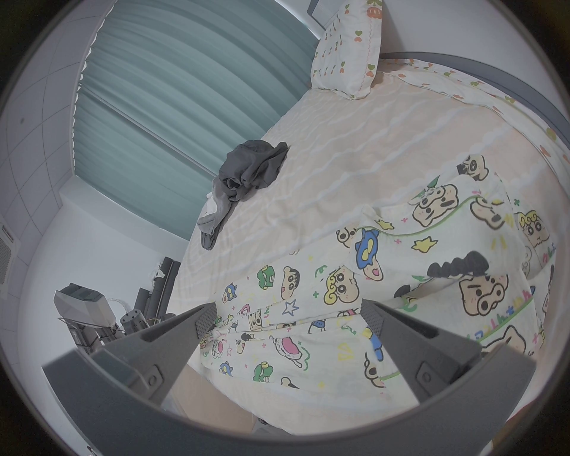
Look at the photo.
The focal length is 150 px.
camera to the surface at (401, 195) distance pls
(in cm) Roughly 17.0cm.
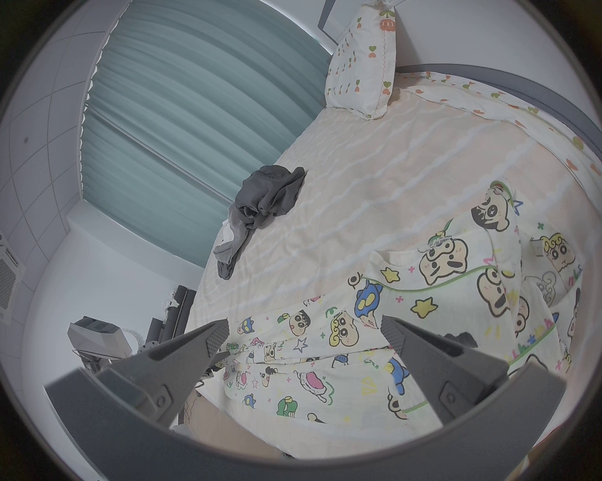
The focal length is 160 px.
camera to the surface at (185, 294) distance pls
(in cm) Roughly 219.7cm.
